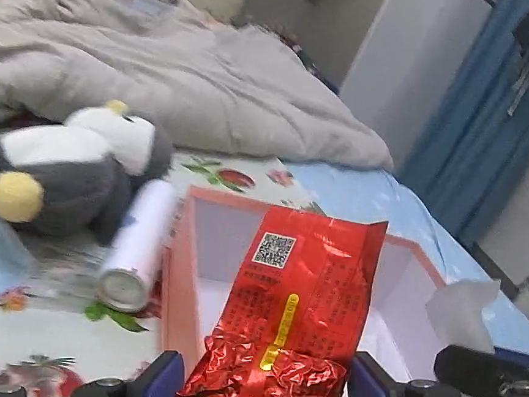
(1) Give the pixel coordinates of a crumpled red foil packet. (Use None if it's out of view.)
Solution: (299, 310)
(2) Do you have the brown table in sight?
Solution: no
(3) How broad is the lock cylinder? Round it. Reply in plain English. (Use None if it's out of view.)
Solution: None
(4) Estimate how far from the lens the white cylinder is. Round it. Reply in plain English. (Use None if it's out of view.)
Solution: Measured from the camera, the white cylinder is 18 inches away.
